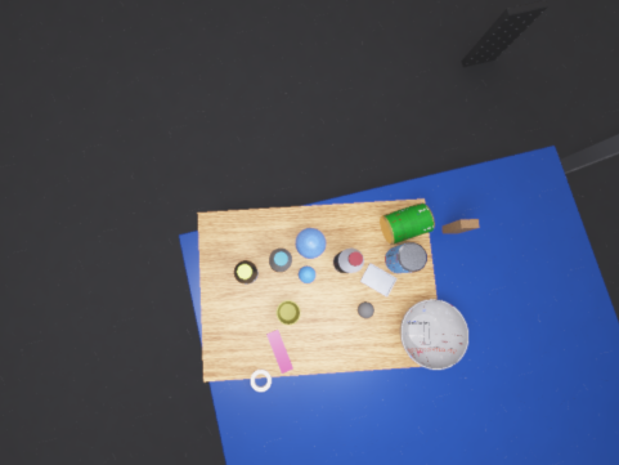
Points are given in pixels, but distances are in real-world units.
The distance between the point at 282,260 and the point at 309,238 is 9.3 cm.
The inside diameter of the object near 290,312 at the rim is 5.2 cm.
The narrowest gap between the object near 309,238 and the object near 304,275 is 1.8 cm.
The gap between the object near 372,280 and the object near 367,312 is 3.5 cm.
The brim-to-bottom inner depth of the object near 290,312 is 3.4 cm.
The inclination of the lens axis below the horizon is 82 deg.
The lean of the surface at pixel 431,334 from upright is 90 deg.
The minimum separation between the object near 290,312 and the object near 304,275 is 5.0 cm.
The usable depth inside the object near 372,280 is 0.8 cm.
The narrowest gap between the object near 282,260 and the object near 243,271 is 3.0 cm.
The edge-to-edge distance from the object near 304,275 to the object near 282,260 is 2.4 cm.
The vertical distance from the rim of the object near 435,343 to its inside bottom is 6.4 cm.
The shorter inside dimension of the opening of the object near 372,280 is 4.7 cm.
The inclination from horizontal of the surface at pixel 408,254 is 1 deg.
